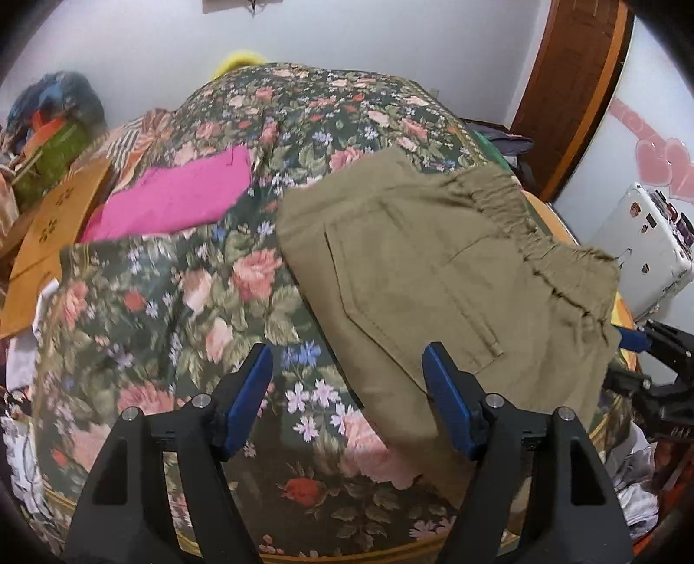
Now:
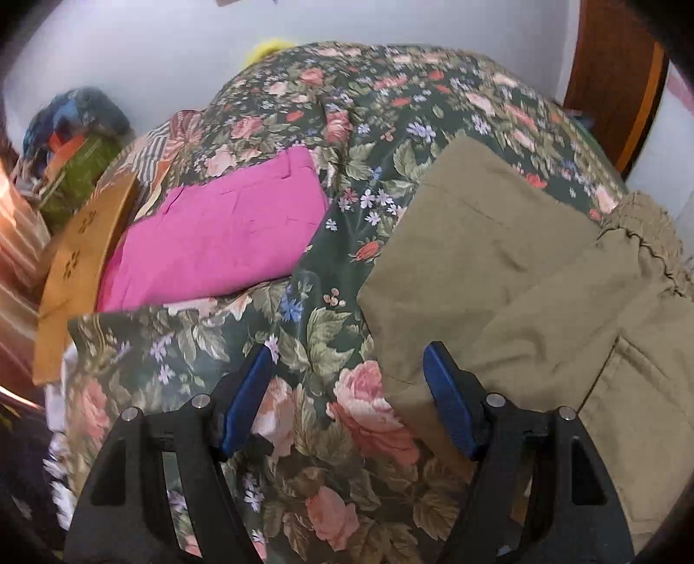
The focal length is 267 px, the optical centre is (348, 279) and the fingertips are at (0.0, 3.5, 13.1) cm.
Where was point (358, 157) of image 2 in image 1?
[278, 154]
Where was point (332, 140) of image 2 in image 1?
[262, 142]
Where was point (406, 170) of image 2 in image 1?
[306, 162]
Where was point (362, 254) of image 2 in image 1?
[266, 208]
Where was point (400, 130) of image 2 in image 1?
[308, 137]
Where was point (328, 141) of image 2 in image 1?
[260, 143]
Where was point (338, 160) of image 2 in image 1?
[263, 155]
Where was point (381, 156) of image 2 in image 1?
[292, 154]
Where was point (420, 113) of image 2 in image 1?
[325, 126]
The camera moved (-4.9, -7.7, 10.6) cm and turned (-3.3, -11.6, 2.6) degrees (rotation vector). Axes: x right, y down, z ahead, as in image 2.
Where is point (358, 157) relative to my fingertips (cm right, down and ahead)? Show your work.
Same point in image 1: (278, 154)
Lens distortion: too large to triangulate
Estimated depth ≈ 24.0 cm
Right of the camera ≈ 1.0 cm
Down from the camera ≈ -11.8 cm
Offset = (right, down, depth) - fingertips = (1.0, -11.8, 24.0) - (0.0, 3.5, 13.1) = (1.0, -15.3, 10.9) cm
Between the fingers? no
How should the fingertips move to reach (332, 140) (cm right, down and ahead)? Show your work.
Same point in image 1: (262, 142)
Lens distortion: too large to triangulate
Estimated depth ≈ 23.9 cm
Right of the camera ≈ -1.6 cm
Down from the camera ≈ -13.8 cm
Offset = (right, down, depth) - fingertips = (-1.6, -13.8, 23.9) - (0.0, 3.5, 13.1) = (-1.6, -17.3, 10.8) cm
Between the fingers? no
